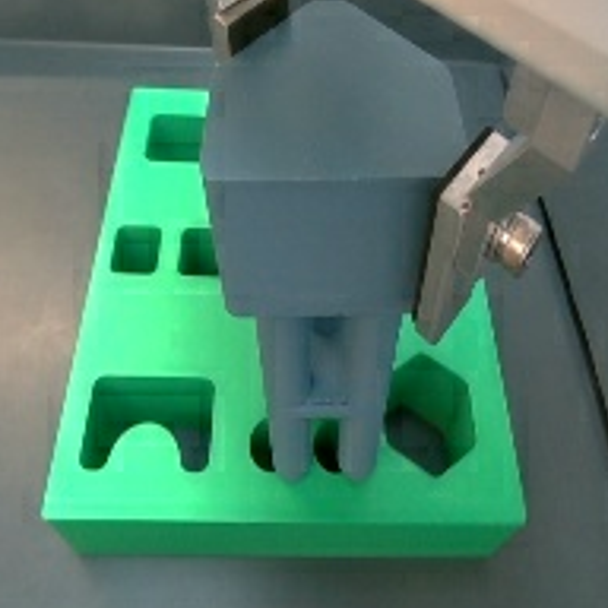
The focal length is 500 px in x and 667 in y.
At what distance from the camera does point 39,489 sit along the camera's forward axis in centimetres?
27.6

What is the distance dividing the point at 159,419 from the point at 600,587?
25.7 centimetres

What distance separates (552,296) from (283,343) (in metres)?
0.262

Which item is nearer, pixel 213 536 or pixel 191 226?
pixel 213 536

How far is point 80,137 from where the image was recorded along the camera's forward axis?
397 millimetres

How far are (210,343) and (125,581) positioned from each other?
104mm

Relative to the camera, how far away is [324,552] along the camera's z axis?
0.843 ft

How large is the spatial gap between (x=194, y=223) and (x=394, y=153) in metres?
0.201

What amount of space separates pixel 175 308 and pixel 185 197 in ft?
0.204

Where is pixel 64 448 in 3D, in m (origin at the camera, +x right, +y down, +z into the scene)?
(-0.114, 0.052, 0.237)

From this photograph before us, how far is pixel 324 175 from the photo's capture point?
11.8cm

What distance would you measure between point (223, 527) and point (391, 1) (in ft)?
1.176

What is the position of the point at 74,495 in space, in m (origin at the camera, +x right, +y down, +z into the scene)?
(-0.106, 0.066, 0.227)

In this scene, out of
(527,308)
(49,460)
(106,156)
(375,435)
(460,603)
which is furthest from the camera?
(106,156)

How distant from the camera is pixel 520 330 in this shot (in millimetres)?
339

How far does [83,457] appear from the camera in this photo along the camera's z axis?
240mm

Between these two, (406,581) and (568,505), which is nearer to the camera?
(406,581)

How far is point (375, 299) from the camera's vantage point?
5.73 inches

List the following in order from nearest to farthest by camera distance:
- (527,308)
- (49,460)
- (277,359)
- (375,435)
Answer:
(277,359) → (375,435) → (49,460) → (527,308)

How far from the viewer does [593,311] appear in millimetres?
331

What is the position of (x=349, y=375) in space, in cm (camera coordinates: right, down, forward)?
(1.8, 2.0, 18.8)

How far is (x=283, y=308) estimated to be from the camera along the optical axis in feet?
0.497

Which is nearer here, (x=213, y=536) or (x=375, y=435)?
(x=375, y=435)
